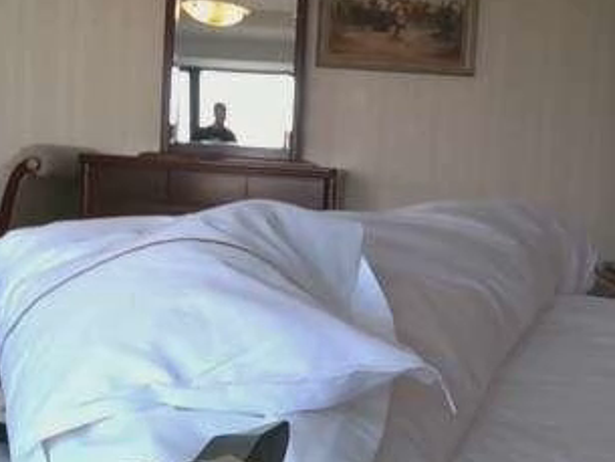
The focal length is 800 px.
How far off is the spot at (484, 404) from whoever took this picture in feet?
The camera is 3.5 ft from the spot at (484, 404).
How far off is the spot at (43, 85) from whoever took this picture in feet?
The camera is 13.7 ft from the spot at (43, 85).
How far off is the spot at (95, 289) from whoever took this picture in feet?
The camera is 2.0 ft from the spot at (95, 289).
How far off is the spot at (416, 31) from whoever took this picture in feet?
The camera is 12.9 ft from the spot at (416, 31).
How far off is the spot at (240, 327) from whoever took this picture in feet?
The camera is 1.8 ft from the spot at (240, 327).
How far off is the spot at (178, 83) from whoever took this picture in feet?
The camera is 13.3 ft from the spot at (178, 83).
